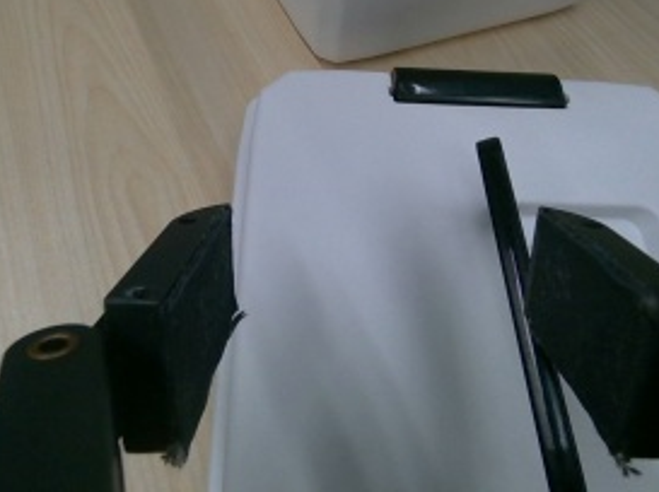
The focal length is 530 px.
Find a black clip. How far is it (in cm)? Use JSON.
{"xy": [476, 88], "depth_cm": 19.9}
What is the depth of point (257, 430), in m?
0.135
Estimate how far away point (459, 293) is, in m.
0.159
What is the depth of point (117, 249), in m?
0.189
